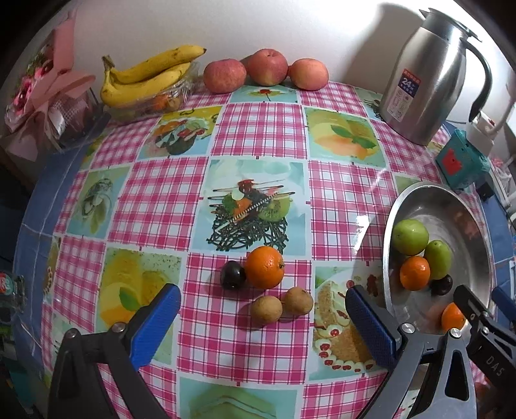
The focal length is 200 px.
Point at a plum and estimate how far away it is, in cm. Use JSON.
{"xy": [232, 275], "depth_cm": 16.1}
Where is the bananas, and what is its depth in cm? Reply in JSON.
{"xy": [144, 76], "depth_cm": 24.2}
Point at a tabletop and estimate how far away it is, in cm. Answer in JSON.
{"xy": [160, 200], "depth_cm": 21.5}
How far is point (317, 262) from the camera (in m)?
0.184
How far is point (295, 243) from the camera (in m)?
0.192
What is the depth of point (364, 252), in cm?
18.6
